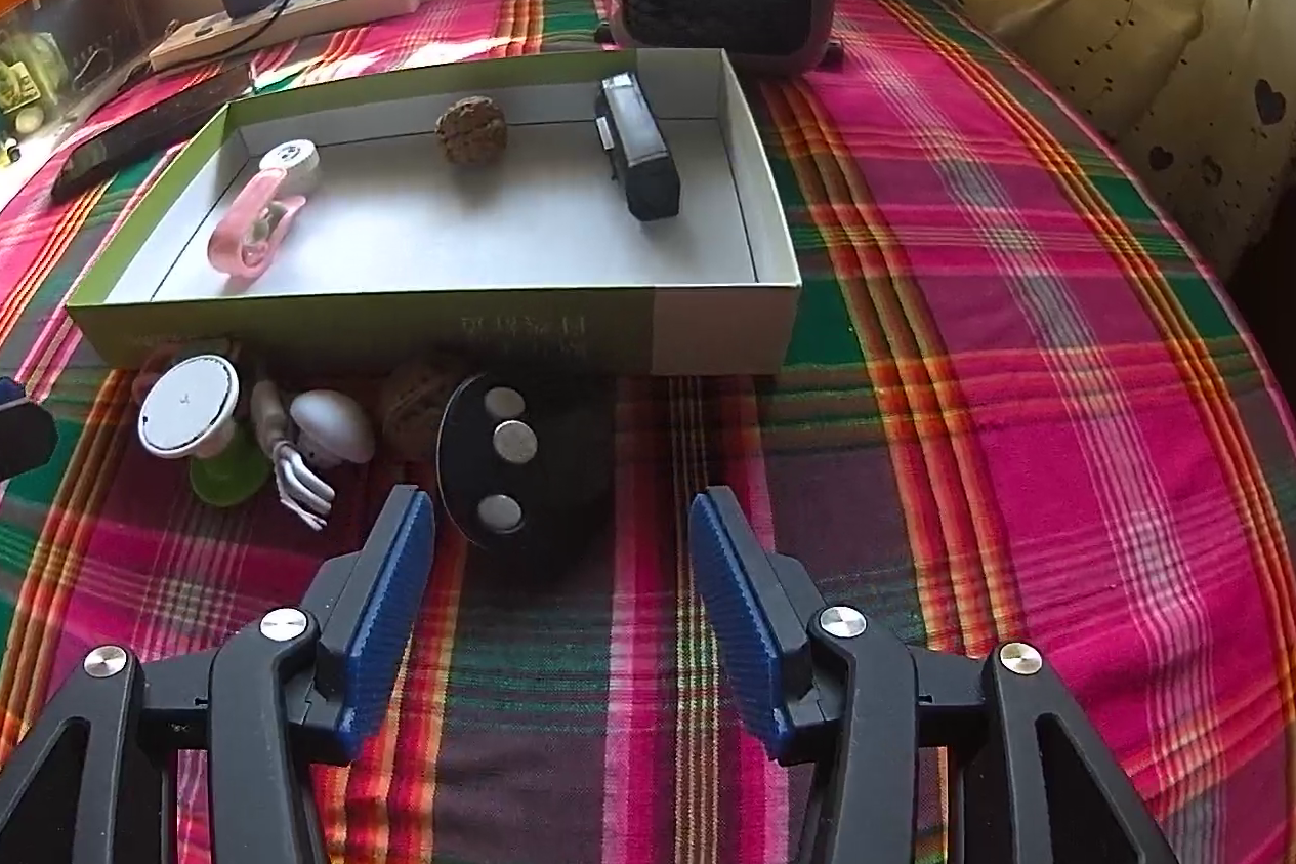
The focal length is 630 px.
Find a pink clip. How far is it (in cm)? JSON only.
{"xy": [253, 229], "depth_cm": 21.8}
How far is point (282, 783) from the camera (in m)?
0.048
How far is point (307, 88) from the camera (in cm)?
26.4
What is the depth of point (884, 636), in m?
0.069
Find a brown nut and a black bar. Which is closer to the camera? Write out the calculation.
Brown nut: at (470, 128), depth ≈ 23.8 cm
Black bar: at (641, 147), depth ≈ 20.8 cm
Depths: 20.8 < 23.8
Answer: black bar
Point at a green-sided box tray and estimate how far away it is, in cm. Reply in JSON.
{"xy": [458, 326], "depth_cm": 16.6}
